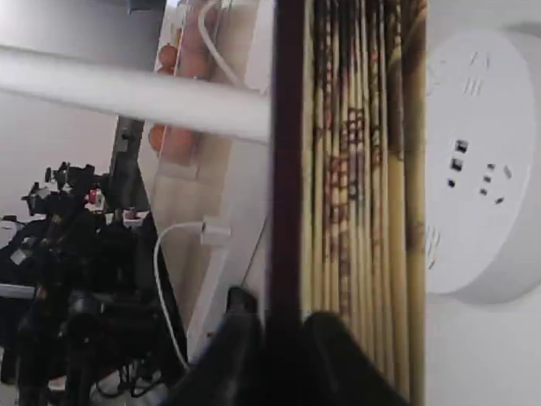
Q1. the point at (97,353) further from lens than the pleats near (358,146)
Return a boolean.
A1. True

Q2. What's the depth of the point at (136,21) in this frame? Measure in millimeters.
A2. Roughly 4002mm.

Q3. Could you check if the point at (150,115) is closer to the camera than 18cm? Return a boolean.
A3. False

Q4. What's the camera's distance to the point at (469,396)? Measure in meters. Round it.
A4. Roughly 0.38m.

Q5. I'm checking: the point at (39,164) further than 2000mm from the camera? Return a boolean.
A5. True

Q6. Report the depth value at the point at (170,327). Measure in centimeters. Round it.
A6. Roughly 124cm.

